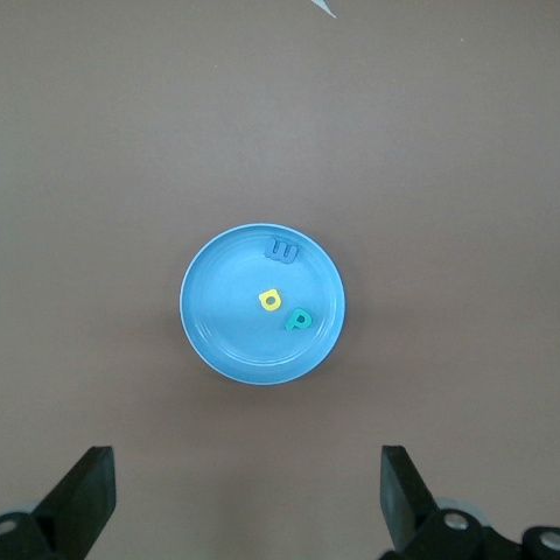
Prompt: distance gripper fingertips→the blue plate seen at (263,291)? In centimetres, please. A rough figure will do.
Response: 40 centimetres

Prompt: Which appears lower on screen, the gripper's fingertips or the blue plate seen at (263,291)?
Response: the gripper's fingertips

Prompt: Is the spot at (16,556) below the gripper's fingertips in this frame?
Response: yes

